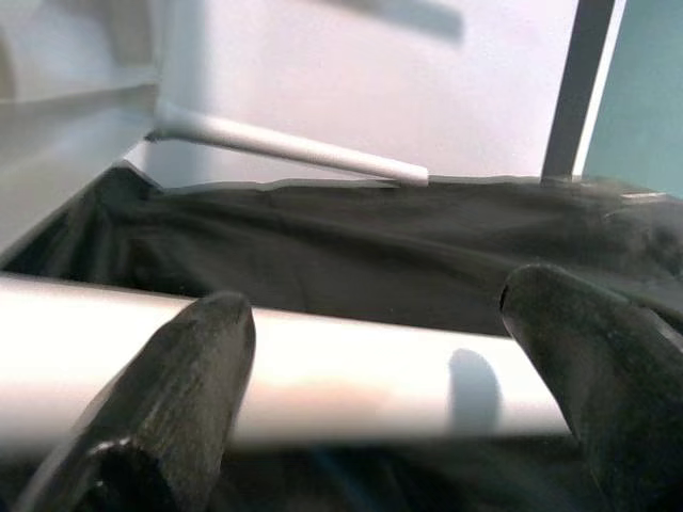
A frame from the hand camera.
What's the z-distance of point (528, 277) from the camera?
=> ~3.7 in.
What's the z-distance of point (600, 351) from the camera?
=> ~2.8 in.
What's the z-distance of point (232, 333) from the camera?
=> ~3.3 in.
